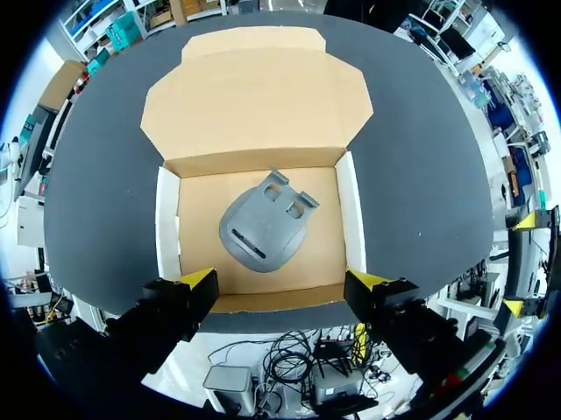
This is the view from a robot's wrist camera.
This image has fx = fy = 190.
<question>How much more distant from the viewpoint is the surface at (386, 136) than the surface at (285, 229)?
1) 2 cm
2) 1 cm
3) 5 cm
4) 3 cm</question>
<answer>3) 5 cm</answer>
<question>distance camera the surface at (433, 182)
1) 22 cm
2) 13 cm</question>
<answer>1) 22 cm</answer>
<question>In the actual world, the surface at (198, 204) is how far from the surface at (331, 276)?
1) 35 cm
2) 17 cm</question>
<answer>2) 17 cm</answer>
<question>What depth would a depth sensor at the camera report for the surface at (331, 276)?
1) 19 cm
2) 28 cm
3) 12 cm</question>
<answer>1) 19 cm</answer>
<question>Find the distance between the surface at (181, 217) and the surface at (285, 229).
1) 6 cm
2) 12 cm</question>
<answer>2) 12 cm</answer>
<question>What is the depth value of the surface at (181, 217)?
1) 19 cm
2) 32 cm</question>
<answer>1) 19 cm</answer>
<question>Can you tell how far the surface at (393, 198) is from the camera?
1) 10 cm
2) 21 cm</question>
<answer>2) 21 cm</answer>
